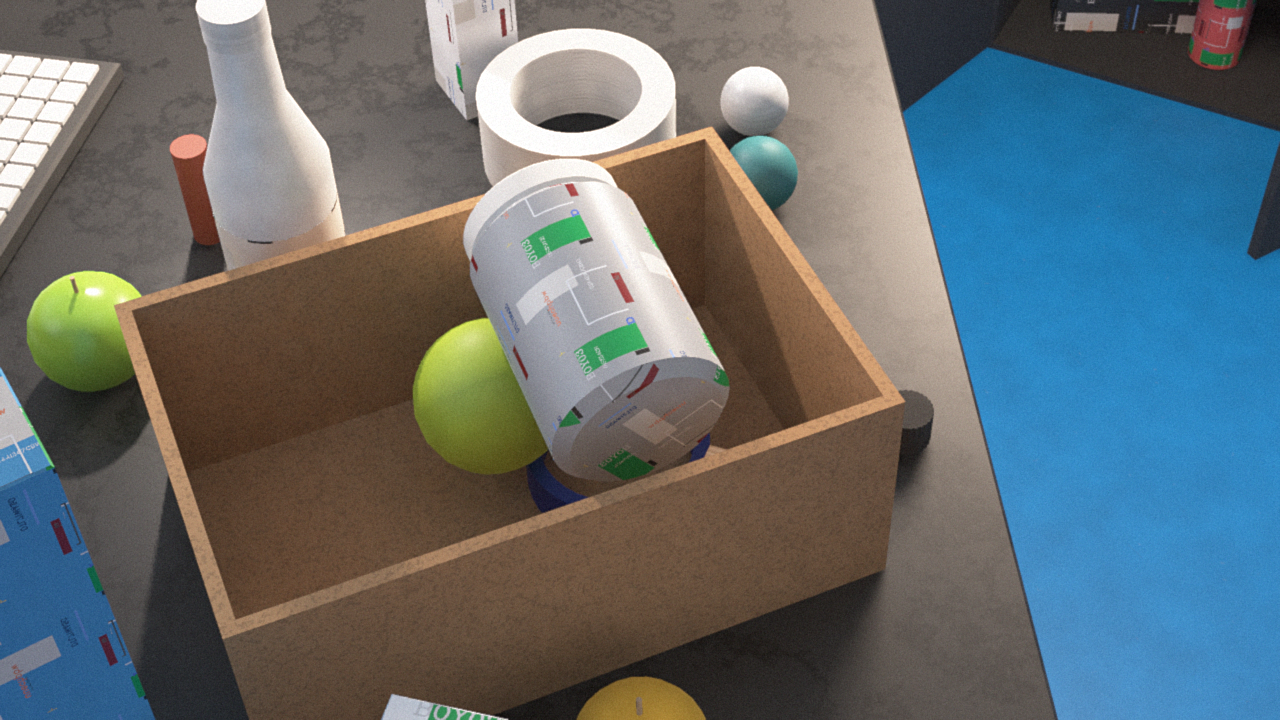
- Check if the ball at pixel <768, 168> is closer to camera than pixel <840, 402>.
- No.
- Check if pixel <1096, 651> is closer to camera than the jar at pixel <592, 322>.
- No.
- Check if pixel <679, 328> is closer to camera than pixel <310, 447>.
- Yes.
- Check if pixel <1215, 454> is closer to camera than pixel <509, 126>.
- No.
- the depth at pixel <1279, 45>? In meters, please. No need to be exact.
- About 2.40 m.
- What is the direct line distance between the ball at pixel <768, 168> and pixel <1279, 45>? In meters, please. No need to be exact.
- About 1.58 m.
- How far apart, point to point, are the jar at pixel <592, 322> and pixel <310, 447>? In meters, please. No need to be exact.
- About 0.23 m.
